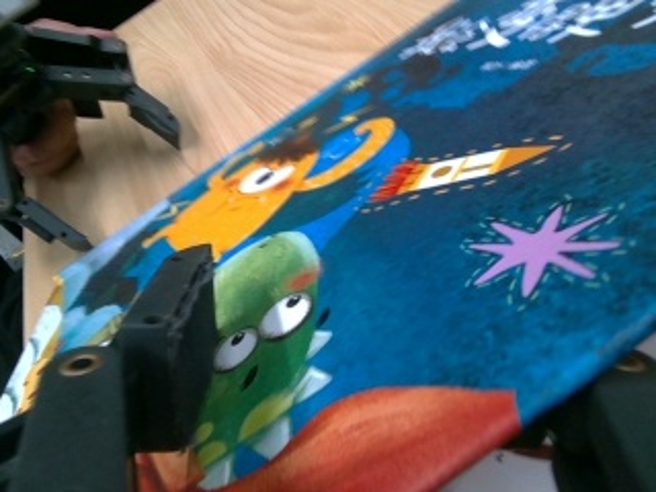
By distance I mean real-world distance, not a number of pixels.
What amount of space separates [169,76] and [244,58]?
7.0cm

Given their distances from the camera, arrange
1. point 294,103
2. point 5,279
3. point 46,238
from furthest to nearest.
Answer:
point 5,279 → point 294,103 → point 46,238

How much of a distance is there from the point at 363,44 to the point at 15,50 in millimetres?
195

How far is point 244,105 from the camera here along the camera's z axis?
278 mm

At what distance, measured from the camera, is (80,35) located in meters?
0.246

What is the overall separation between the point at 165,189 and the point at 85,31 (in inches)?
4.30

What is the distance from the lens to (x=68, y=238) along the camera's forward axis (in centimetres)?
22.4

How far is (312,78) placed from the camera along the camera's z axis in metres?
0.271

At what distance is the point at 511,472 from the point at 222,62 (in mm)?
310

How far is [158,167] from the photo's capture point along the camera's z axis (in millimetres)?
270

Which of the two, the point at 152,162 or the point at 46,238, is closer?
the point at 46,238

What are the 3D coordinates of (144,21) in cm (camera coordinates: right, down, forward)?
(-18.5, -22.7, 43.2)

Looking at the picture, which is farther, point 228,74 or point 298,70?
point 228,74

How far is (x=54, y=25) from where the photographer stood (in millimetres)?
258

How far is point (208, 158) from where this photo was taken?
0.845 ft

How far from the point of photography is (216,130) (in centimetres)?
27.3

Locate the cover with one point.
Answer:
[470,206]

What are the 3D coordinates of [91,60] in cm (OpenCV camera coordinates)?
(-14.2, -11.1, 25.3)
